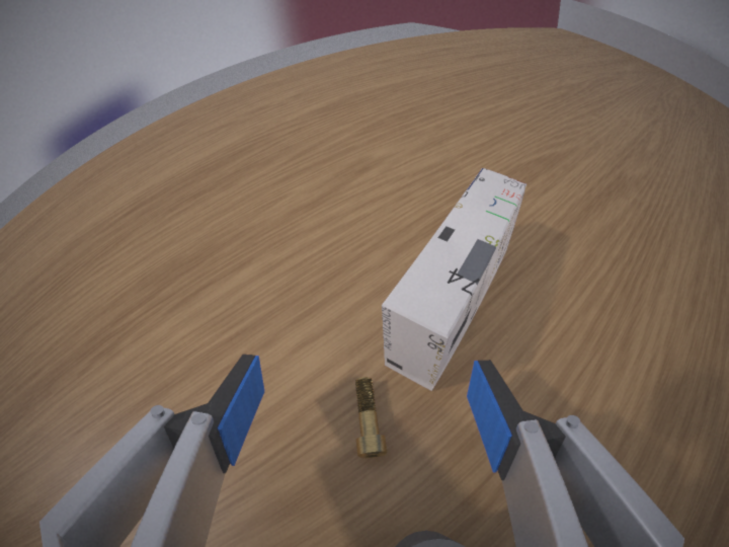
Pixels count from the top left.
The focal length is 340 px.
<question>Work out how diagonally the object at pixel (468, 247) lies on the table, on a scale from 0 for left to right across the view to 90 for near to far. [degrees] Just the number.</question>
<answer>56</answer>
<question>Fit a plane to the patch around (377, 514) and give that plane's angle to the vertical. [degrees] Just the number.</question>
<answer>90</answer>
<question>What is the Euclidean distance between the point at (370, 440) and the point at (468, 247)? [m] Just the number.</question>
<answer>0.086</answer>
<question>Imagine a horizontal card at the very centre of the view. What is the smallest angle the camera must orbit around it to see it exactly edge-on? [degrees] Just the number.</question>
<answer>50</answer>
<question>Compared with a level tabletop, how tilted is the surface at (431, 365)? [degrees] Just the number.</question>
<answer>90</answer>
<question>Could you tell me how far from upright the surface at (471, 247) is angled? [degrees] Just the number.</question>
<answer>90</answer>
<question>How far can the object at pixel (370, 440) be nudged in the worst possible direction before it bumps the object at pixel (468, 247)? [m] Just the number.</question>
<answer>0.011</answer>
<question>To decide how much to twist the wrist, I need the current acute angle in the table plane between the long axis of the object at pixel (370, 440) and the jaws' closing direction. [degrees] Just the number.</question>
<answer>82</answer>
